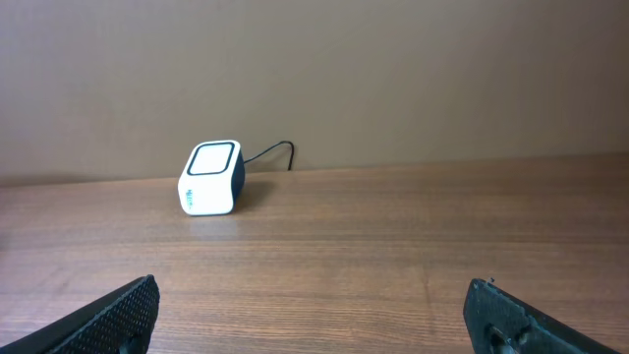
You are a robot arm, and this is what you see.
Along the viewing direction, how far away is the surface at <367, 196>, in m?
I'd say 0.514 m.
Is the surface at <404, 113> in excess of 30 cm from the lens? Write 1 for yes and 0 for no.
1
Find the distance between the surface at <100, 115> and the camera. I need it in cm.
The camera is 64.5 cm from the surface at <100, 115>.
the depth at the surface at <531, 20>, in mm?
The surface at <531, 20> sits about 485 mm away.
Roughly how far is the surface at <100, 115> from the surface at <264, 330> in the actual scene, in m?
My estimate is 0.582 m.
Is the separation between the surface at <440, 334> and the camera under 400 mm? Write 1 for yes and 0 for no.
1
